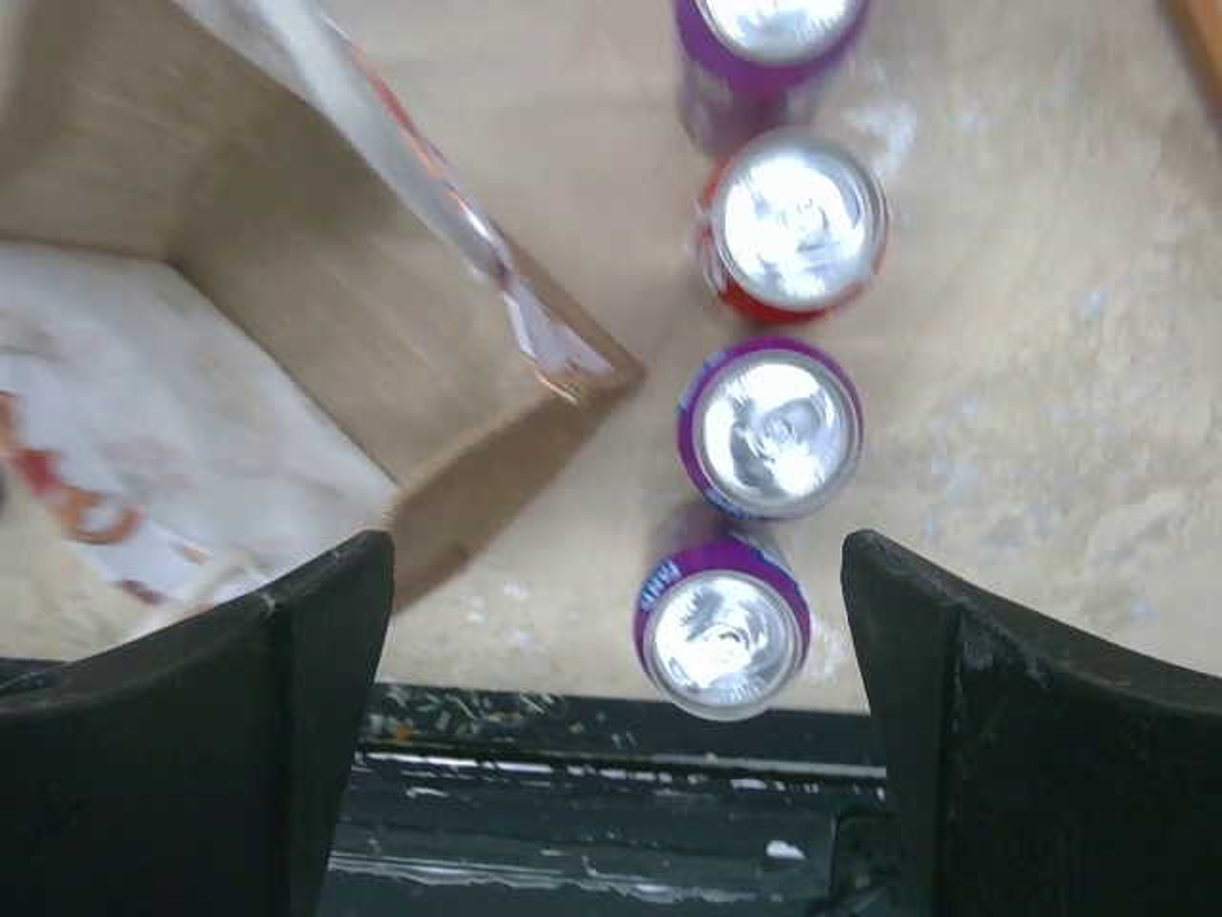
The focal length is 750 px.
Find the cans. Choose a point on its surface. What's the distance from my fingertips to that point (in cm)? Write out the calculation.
Where the fingertips would meet: pixel (617, 548), depth ≈ 15.0 cm
Cans: pixel (772, 428), depth ≈ 25.0 cm
Forward = object depth - fingertip depth = 25.0 - 15.0 = 10.0 cm
Right of the fingertips ≈ 5.1 cm
Down from the fingertips ≈ -2.9 cm
Distance = √(forward² + right² + down²) = √(10.0² + 5.1² + (-2.9)²) = 11.6 cm
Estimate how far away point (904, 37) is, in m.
0.334
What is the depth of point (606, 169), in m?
0.352
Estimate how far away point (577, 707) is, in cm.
39.0
